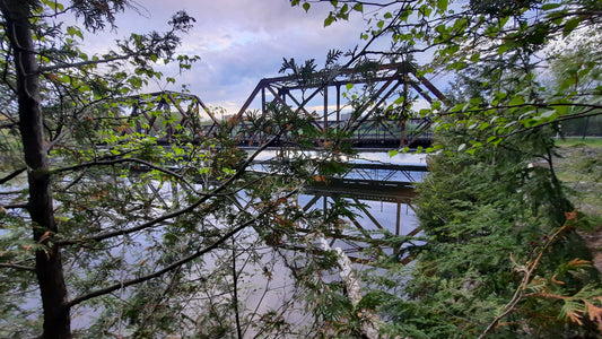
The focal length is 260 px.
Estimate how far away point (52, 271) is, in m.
1.162
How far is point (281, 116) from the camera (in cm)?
110.7
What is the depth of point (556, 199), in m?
1.248
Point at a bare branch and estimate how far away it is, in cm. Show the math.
Position in the image: (175, 213)
Edges: (58, 244), (277, 136)
Apparent size = √((277 − 58)² + (244 − 136)²) = 244 px
Real size ≈ 110.0 cm
Distance from the camera = focal length × real size / apparent size = 260 × 110.0 / 244 = 117.2 cm
